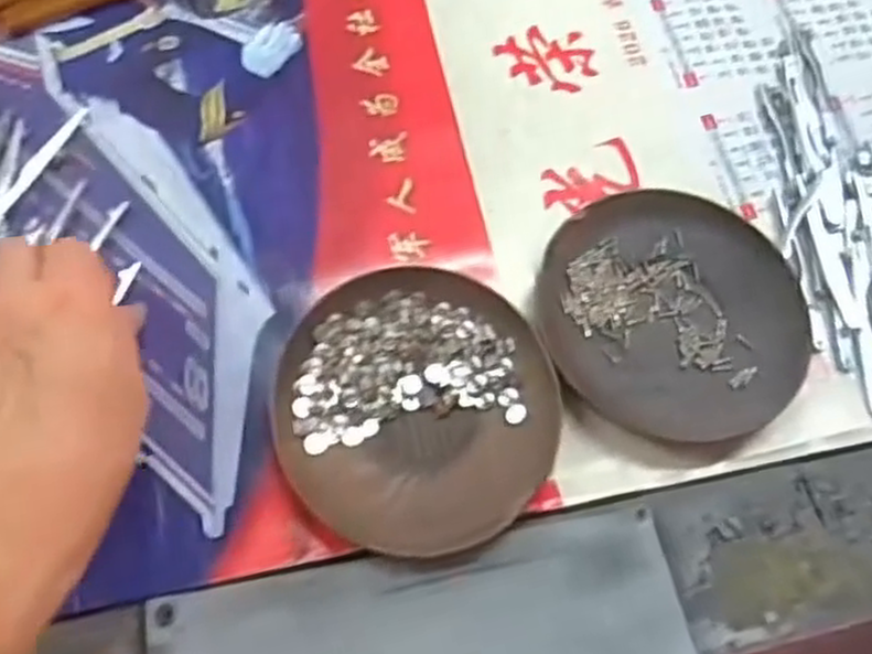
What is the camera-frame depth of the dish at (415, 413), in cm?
34.6
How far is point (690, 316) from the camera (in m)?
0.364
